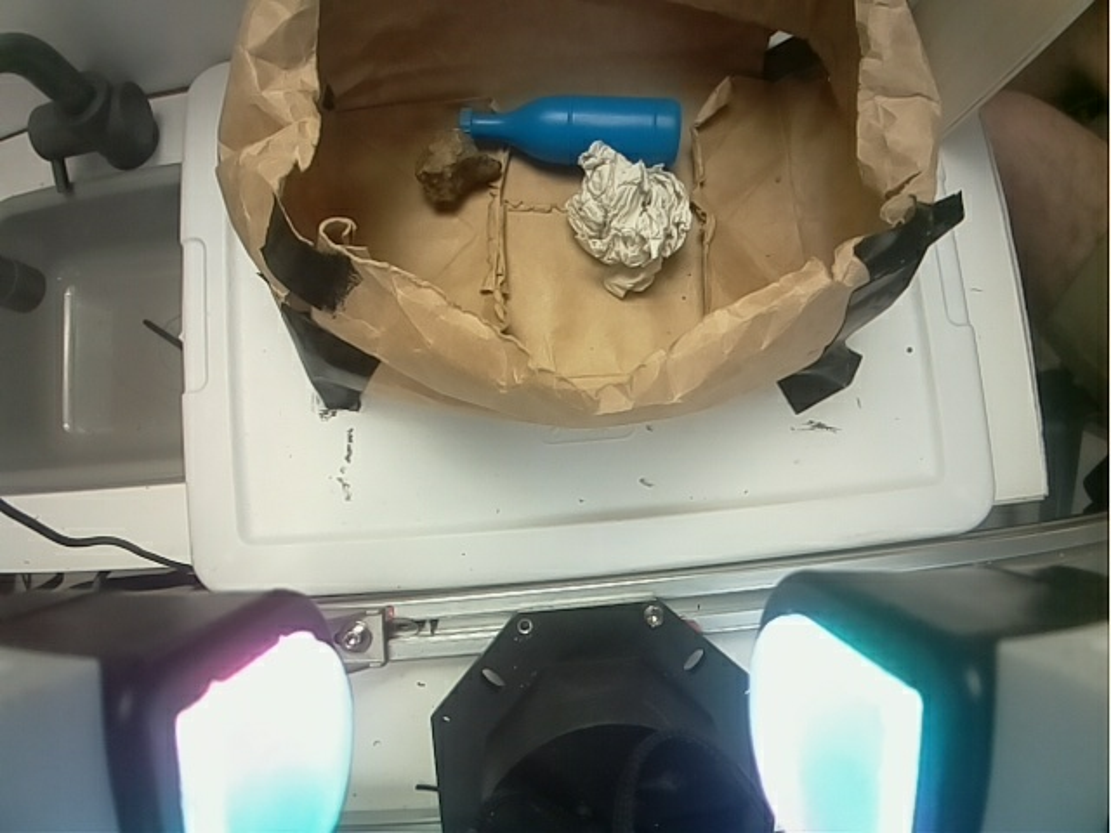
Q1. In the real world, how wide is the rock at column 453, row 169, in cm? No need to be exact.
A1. 3 centimetres

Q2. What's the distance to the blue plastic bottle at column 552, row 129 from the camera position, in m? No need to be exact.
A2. 0.27 metres

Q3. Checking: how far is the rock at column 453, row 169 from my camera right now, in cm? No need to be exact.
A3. 27 centimetres

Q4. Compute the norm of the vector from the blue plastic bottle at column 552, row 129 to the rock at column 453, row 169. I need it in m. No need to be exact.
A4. 0.05 metres

